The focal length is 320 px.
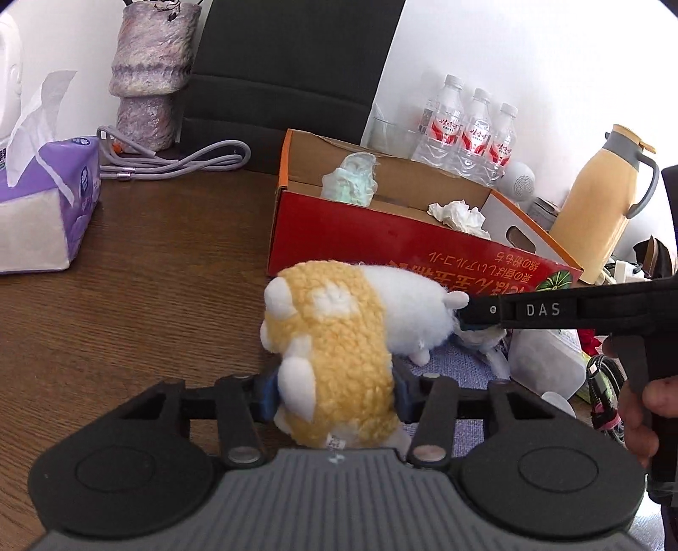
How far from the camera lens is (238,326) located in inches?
7.43

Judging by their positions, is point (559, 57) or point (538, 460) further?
point (559, 57)

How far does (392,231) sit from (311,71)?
0.283 metres

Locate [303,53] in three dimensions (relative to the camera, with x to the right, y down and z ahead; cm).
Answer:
(-4.4, -29.9, 32.9)

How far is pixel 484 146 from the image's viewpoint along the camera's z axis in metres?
0.484

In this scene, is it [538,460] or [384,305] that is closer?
[538,460]

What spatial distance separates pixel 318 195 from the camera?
38.7 cm

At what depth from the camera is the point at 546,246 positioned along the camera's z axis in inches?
13.16

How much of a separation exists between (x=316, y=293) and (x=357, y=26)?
37.8 cm

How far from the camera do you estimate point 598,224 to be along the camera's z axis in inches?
16.44

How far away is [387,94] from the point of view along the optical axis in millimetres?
469

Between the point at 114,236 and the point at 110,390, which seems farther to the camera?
the point at 114,236

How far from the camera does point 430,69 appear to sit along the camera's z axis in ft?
1.445

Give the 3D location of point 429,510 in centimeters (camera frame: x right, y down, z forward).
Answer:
(1.6, 3.9, 4.3)

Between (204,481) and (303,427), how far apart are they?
6.8cm

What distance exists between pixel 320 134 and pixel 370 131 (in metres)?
0.116

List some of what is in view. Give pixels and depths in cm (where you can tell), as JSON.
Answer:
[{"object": "white jar", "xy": [547, 360], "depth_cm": 19.4}, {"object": "tissue pack", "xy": [47, 212]}, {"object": "purple cloth", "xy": [458, 369], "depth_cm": 19.9}, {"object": "box", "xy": [407, 250], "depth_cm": 22.8}, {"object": "black cable", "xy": [602, 382]}, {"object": "yellow-and-white plush toy", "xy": [339, 339], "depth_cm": 12.6}]

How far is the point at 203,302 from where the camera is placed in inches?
7.71
